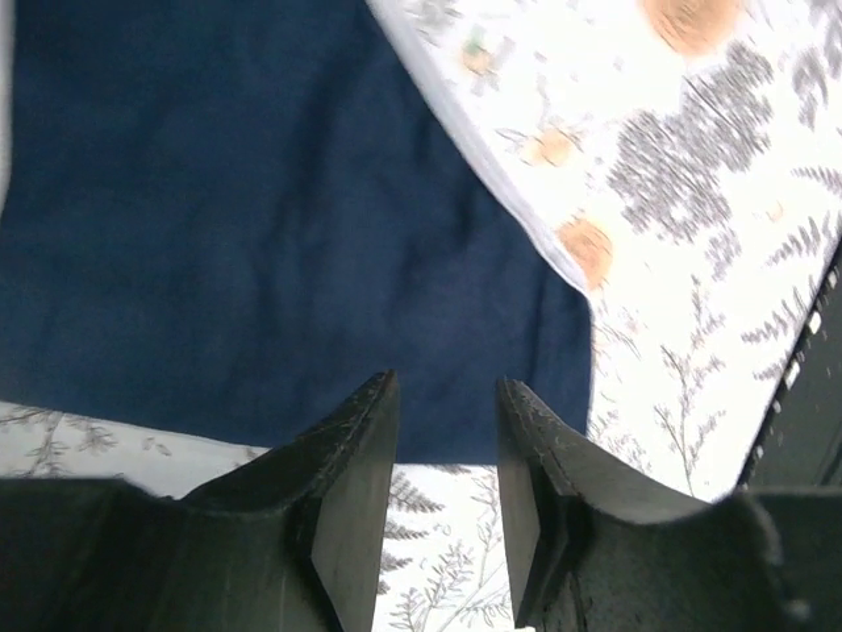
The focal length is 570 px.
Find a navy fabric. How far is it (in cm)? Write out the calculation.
Location: (262, 246)
Opposite edges: (9, 187), (532, 248)
Apparent size = sqrt((532 - 9)^2 + (248 - 187)^2) = 527 px
Actual size ≈ 17.1 cm
Distance from the camera = focal length * actual size / apparent size = 570 * 17.1 / 527 = 18.5 cm
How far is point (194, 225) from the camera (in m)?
0.182
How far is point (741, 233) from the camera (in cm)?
23.6
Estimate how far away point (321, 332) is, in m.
0.199
